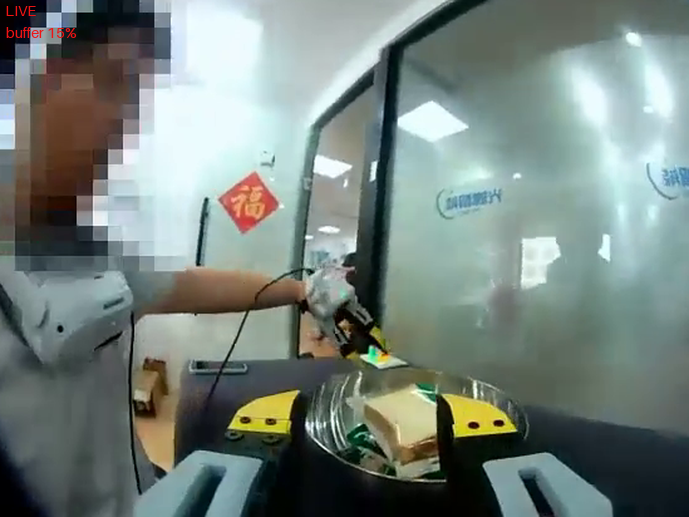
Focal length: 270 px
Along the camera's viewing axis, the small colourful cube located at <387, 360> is 814 mm out.
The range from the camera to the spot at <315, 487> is 236 mm.
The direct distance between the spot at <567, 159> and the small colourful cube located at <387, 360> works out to 793 mm.
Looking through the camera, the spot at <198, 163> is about 1575 mm away.
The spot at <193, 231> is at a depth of 1568 mm.
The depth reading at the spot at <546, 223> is 488 mm.
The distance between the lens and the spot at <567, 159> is 430 mm.
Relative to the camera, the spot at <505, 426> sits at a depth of 64 mm.
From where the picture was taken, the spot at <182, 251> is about 1529 mm away.
